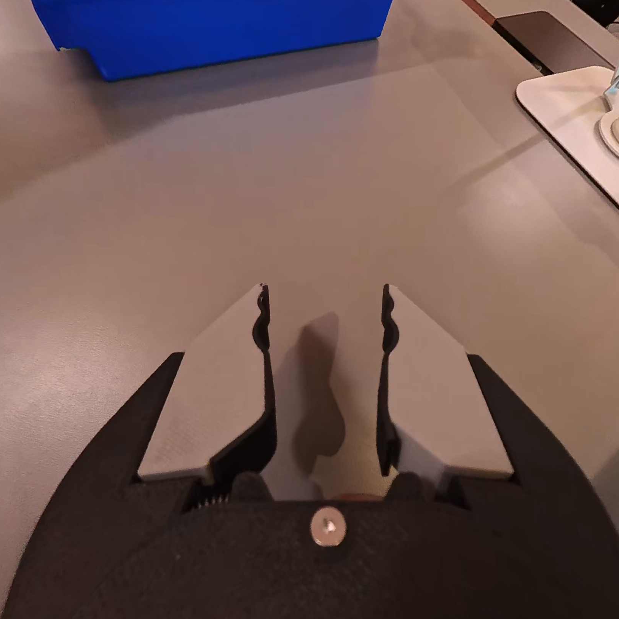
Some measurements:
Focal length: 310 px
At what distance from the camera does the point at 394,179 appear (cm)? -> The depth is 24.4 cm.
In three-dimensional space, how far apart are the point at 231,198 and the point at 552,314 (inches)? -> Approximately 9.5 in.
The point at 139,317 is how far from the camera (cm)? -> 18.0 cm or so.
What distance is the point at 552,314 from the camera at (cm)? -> Approximately 20.8 cm.
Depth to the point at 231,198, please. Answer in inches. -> The depth is 8.7 in.
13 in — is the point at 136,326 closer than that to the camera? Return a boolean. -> True
